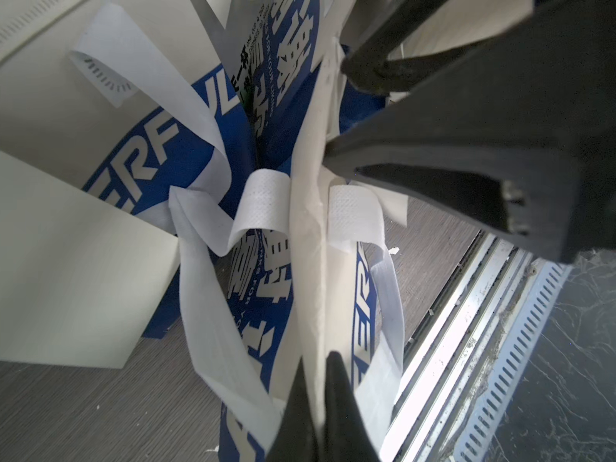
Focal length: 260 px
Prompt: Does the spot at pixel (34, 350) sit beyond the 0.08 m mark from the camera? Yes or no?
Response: Yes.

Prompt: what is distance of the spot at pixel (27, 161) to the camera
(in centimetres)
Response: 12.4 cm.

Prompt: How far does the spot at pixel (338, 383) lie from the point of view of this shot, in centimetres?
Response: 7.7 cm.

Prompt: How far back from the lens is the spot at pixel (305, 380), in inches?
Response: 3.1 in.

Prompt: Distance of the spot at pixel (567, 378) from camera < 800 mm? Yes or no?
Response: Yes.

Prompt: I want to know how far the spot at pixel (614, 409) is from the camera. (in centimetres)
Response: 33.6 cm.

